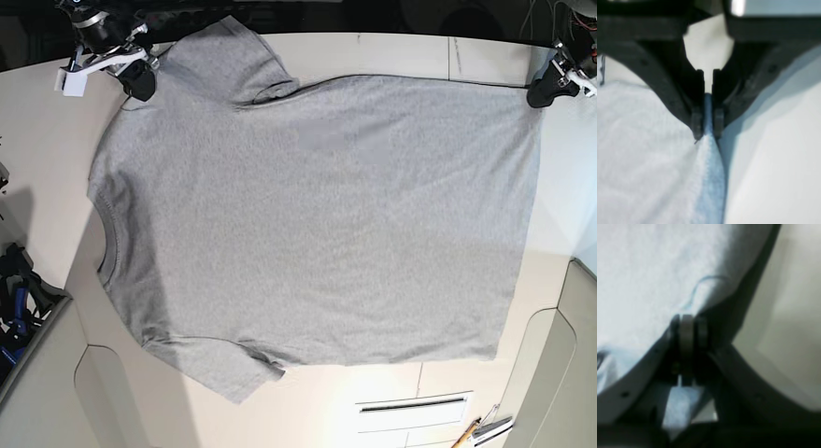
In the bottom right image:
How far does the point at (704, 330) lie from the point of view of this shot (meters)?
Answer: 0.096 meters or so.
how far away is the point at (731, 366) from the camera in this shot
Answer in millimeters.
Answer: Depth: 76 millimeters.
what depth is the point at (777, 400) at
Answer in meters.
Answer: I'd say 0.061 meters.
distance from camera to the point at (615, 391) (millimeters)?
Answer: 58 millimeters or so.
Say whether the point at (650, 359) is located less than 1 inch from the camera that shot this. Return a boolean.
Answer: false
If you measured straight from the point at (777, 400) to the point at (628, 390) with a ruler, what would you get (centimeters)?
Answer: Around 5.2 centimeters.
